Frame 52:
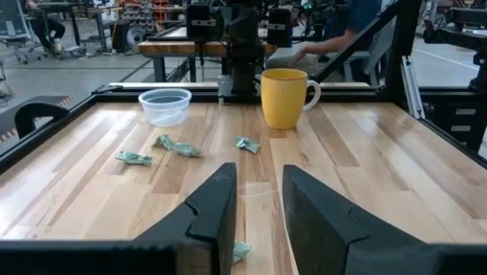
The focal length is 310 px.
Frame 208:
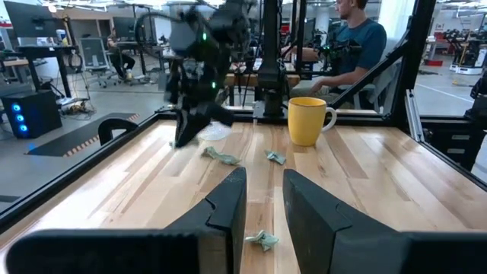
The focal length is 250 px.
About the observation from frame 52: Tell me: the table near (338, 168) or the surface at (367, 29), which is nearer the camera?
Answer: table near (338, 168)
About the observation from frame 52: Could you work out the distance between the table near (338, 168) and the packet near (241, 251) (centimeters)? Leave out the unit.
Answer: 22.4
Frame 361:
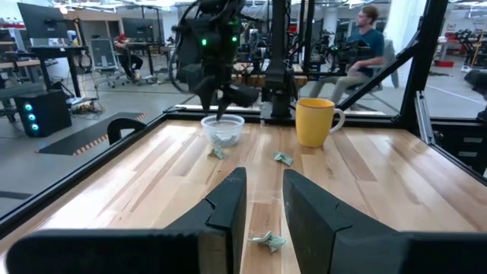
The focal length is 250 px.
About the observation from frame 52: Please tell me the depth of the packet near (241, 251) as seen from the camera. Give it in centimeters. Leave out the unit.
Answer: 31.7
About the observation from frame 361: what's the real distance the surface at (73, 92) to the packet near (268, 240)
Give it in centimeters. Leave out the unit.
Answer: 447.9
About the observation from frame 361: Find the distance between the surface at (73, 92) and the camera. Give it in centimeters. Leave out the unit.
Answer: 379.4
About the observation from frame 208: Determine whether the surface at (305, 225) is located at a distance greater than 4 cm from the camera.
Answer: yes
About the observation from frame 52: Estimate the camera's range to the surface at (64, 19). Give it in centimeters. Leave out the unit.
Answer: 458.2
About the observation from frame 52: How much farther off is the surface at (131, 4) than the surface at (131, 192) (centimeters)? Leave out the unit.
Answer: 373.5
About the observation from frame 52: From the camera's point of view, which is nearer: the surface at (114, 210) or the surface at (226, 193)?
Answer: surface at (226, 193)
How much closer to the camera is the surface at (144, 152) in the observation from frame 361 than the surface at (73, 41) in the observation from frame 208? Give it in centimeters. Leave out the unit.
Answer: 308.7
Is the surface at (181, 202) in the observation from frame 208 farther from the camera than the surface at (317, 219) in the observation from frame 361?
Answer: yes
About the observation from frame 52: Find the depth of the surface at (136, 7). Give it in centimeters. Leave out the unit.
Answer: 415.5
